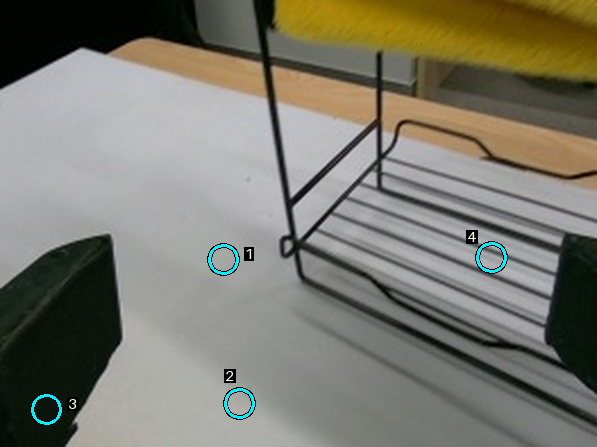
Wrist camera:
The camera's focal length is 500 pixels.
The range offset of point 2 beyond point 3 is 19.7 centimeters.
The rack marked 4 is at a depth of 32.2 centimeters.
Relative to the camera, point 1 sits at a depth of 34.5 centimeters.
